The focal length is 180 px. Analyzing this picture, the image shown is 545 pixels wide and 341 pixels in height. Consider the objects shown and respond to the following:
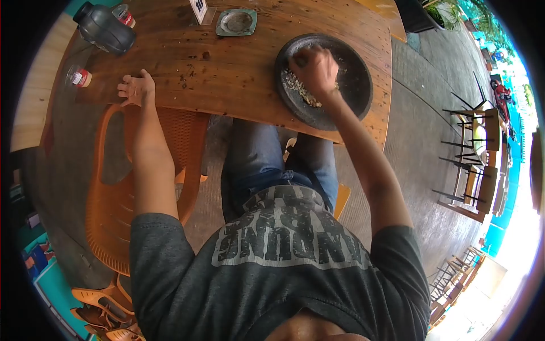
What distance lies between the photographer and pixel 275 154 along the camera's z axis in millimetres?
501

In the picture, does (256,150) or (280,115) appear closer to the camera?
(280,115)

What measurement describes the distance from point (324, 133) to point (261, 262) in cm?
34.7

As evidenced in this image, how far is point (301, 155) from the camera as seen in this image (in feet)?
1.835

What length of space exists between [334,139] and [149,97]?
46.7cm

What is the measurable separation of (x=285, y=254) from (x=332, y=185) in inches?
15.09

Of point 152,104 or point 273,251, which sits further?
point 152,104

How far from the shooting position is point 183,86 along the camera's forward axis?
35.2cm

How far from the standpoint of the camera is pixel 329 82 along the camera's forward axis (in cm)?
29.5

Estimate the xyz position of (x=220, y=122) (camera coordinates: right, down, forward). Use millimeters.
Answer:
(-313, -272, 918)

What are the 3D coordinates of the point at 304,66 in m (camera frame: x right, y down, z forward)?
(0.057, -0.213, 0.304)

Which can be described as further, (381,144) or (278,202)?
(381,144)

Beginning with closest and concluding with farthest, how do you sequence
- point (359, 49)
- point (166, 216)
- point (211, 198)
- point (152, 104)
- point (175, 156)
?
1. point (166, 216)
2. point (152, 104)
3. point (359, 49)
4. point (175, 156)
5. point (211, 198)

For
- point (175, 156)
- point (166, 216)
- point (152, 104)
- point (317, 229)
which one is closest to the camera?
point (166, 216)

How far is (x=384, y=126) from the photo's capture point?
1.465ft

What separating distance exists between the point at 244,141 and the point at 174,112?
0.403 metres

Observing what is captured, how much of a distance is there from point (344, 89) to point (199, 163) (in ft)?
1.550

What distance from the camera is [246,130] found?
0.507 metres

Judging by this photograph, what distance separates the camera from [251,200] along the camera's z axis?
414mm

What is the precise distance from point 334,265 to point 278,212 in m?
0.115

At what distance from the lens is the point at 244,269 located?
0.164m

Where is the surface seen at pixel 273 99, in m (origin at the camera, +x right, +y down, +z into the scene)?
(-0.006, -0.174, 0.396)

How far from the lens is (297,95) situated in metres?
0.369
